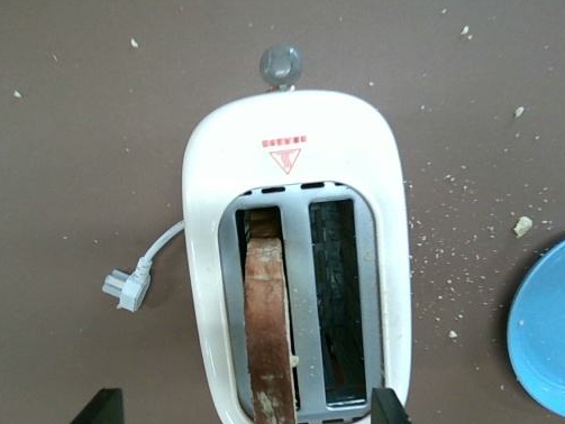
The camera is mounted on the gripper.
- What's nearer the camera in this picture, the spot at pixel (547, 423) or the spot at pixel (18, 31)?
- The spot at pixel (18, 31)
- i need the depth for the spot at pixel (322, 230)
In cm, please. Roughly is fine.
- 26 centimetres
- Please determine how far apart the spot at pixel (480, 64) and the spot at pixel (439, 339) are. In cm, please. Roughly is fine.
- 26 centimetres
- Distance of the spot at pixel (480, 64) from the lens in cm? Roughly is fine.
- 39 centimetres
